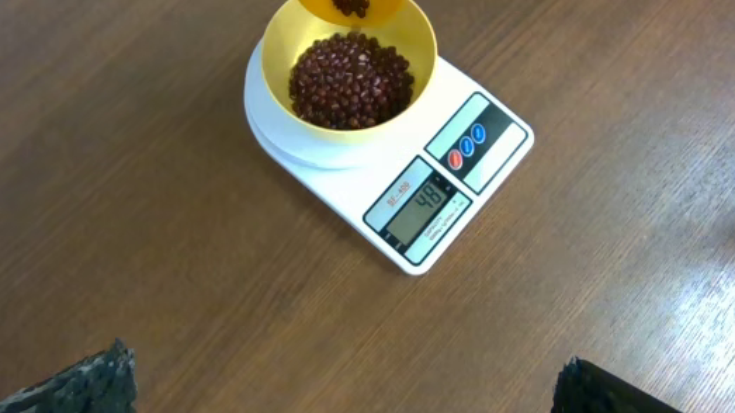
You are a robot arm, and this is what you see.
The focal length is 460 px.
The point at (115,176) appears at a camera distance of 37.8 cm.
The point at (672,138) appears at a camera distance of 38.1 cm.
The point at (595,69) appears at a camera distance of 40.1 cm.
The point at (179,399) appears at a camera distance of 32.5 cm.
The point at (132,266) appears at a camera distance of 35.5 cm.
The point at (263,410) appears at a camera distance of 32.3 cm.
